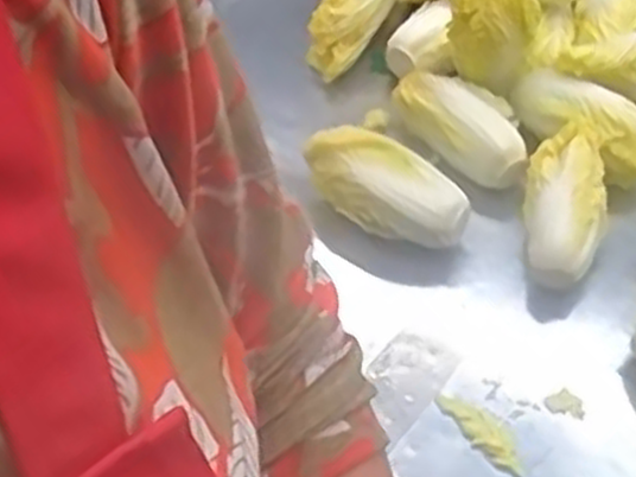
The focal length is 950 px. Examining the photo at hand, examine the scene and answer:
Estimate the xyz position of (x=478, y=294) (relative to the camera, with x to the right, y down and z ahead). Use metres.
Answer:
(0.103, 0.036, 0.597)

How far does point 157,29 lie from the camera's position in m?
0.26

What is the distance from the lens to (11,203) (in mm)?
200

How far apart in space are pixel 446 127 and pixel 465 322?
145 millimetres

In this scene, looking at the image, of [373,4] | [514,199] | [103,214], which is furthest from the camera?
[373,4]

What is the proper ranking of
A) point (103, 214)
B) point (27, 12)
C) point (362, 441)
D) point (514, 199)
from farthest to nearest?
point (514, 199) > point (362, 441) > point (103, 214) > point (27, 12)

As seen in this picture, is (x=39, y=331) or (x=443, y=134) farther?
(x=443, y=134)

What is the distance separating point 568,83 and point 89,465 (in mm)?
506

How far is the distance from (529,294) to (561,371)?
0.07 meters

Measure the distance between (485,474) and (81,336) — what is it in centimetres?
35.8

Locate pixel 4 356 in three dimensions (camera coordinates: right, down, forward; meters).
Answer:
(-0.063, 0.024, 0.203)

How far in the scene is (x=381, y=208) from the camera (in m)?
0.60

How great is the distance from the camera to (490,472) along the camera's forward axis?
52.1 cm

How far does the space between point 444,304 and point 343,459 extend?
24.4cm

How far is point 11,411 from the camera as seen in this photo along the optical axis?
8.03 inches

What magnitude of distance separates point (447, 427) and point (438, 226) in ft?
0.41

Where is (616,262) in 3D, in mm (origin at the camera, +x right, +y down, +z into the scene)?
(196, 16, 606)

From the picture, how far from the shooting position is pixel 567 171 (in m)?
0.59

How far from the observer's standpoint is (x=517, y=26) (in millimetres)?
624

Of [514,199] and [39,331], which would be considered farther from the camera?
[514,199]

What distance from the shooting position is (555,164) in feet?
1.97

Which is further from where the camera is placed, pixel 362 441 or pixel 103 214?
pixel 362 441

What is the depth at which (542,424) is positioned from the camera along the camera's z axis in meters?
0.53
